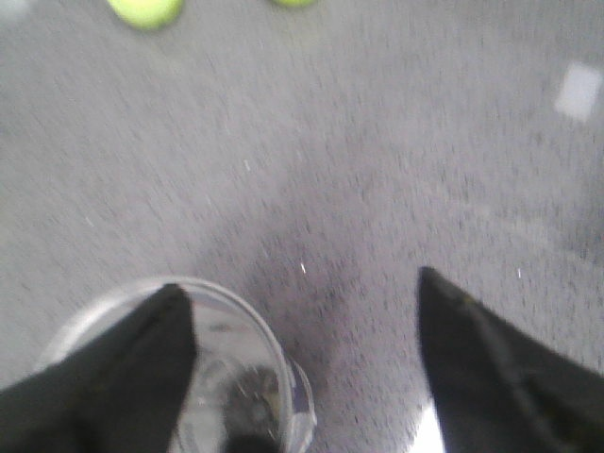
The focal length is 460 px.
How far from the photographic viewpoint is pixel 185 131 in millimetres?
406

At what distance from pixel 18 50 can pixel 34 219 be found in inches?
7.35

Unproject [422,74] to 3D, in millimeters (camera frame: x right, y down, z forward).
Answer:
(106, -116, 412)

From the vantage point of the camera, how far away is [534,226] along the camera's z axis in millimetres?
349

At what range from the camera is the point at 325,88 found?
413mm

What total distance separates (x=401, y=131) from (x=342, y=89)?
6.7 centimetres

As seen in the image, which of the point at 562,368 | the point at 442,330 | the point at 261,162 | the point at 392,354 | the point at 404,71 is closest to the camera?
the point at 562,368

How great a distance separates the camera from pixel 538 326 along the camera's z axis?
0.322 m

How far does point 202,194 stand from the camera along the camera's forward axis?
38.0 cm

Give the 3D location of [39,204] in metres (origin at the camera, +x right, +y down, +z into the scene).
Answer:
(-0.220, -0.001, 0.389)

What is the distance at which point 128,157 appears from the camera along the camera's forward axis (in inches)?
15.74

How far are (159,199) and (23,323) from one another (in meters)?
0.135

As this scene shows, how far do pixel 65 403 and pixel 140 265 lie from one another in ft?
1.008

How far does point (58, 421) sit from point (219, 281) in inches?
11.31

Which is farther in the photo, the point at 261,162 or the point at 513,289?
the point at 261,162

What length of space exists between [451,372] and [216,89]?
37.1 cm

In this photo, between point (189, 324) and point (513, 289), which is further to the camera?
point (513, 289)

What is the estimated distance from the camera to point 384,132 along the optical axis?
39.1cm

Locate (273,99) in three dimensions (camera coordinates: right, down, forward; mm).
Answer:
(-26, -94, 412)

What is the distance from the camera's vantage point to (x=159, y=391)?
97mm

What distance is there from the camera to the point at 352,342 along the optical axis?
0.325 meters

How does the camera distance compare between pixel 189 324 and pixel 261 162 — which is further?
pixel 261 162

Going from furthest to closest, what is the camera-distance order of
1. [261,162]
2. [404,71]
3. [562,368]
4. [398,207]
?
[404,71] → [261,162] → [398,207] → [562,368]
